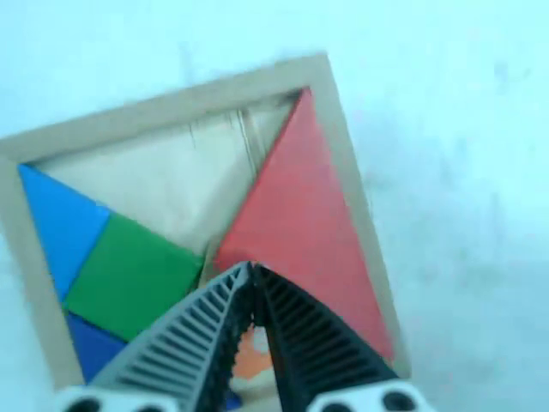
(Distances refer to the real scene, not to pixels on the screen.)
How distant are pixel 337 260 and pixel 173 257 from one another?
0.057 meters

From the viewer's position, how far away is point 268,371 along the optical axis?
140 millimetres

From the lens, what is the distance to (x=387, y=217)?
139mm

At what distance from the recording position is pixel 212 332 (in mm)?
98

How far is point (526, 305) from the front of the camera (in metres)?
0.144

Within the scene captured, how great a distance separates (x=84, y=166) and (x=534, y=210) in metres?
0.160

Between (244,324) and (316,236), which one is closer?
(244,324)

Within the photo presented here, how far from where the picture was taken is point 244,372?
0.140 meters

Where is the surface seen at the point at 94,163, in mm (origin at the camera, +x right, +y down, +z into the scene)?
(-58, -13, 133)

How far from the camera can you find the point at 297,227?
0.450 ft

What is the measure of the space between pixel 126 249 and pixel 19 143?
0.050 metres

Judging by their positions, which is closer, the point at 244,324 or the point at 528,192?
the point at 244,324

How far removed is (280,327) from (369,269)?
0.165 ft

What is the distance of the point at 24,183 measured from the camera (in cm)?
13.1

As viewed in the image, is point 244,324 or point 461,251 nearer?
point 244,324

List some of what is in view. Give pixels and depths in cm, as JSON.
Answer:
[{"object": "square wooden tray", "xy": [346, 172], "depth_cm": 13.6}]

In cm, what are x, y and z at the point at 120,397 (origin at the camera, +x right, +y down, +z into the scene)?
(-2.8, 3.8, 7.5)

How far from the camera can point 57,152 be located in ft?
0.428
